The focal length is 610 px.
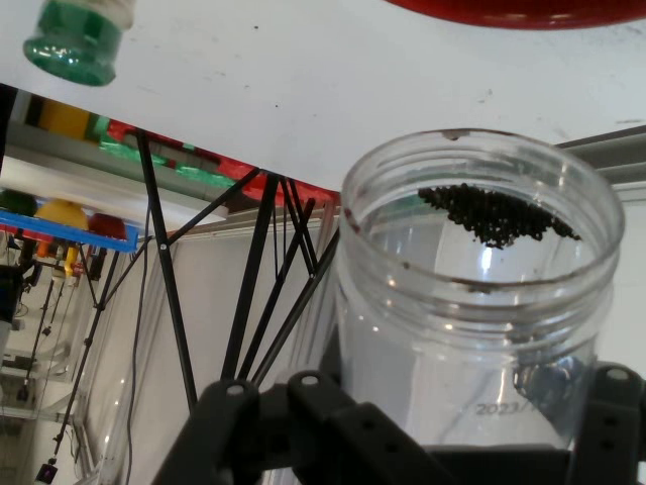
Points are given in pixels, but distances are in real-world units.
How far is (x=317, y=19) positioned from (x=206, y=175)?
837 mm

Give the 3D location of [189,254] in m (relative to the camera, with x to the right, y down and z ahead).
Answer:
(-0.541, 0.044, 2.483)

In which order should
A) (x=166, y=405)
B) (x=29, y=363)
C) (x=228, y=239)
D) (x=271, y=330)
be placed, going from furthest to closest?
1. (x=29, y=363)
2. (x=166, y=405)
3. (x=228, y=239)
4. (x=271, y=330)

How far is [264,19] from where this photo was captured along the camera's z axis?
39.3cm

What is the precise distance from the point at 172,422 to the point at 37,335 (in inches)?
84.90

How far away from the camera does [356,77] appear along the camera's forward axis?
1.465ft

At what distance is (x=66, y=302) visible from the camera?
400.1 centimetres

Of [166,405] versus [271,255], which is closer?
[271,255]

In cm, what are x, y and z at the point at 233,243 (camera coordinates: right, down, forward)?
(-28.9, -0.1, 198.6)

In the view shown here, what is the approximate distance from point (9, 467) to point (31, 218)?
2787 mm

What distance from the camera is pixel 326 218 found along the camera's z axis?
1175mm

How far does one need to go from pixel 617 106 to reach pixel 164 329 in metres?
2.43

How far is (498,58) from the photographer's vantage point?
0.37 m

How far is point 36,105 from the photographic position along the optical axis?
2496 mm

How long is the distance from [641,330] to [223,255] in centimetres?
158.9

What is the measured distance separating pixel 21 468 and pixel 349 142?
13.789ft

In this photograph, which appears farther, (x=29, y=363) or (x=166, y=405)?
(x=29, y=363)

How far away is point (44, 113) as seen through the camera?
8.219 ft

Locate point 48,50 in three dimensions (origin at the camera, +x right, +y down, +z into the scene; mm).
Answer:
(-107, -76, 241)

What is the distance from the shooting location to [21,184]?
1.52 m

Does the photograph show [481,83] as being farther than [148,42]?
No

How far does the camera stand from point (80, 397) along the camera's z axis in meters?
3.81

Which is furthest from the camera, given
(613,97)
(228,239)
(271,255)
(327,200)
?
(228,239)
